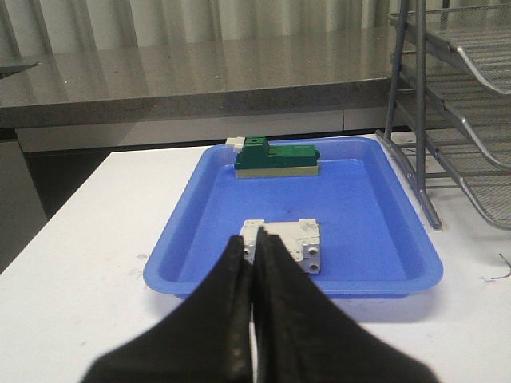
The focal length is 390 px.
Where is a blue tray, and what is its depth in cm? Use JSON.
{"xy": [378, 253], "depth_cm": 38.8}
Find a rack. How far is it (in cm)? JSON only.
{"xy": [460, 121], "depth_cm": 36.0}
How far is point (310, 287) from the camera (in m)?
0.087
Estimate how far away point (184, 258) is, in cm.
40.6
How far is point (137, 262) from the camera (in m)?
0.415
